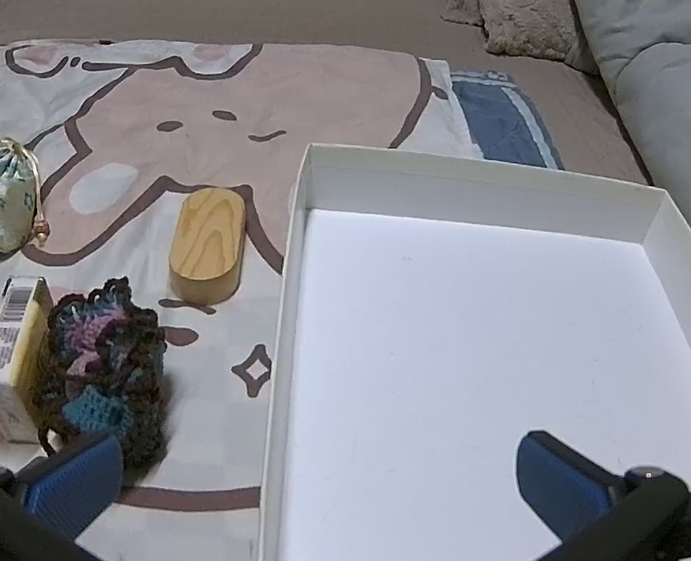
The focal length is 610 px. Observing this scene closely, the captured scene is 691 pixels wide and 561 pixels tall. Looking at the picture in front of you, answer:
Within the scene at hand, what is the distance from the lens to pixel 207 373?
0.33 m

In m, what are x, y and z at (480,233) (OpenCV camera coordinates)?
(0.096, -0.033, 0.425)

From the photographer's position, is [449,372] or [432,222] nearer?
[449,372]

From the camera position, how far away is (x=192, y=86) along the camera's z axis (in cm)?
55.7

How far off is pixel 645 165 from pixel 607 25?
6.86 inches

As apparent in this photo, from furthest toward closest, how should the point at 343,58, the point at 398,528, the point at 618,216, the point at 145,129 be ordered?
the point at 343,58
the point at 145,129
the point at 618,216
the point at 398,528

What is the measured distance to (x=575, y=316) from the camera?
0.37 metres

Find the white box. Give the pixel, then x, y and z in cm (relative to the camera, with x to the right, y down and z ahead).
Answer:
(476, 340), at (7.7, 3.5, 35.3)

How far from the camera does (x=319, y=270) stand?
0.39 meters

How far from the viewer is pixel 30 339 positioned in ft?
0.91

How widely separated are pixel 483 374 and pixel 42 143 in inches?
16.14

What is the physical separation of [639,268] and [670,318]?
51mm

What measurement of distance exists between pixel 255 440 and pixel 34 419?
11.4cm

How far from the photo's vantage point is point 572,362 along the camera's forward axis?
34.5 centimetres

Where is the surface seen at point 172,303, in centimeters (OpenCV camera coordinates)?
(-10.7, 1.4, 36.7)

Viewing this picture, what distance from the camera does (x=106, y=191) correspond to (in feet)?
1.43

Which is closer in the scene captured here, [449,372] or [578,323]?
[449,372]

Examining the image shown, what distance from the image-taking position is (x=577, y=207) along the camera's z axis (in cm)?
42.1
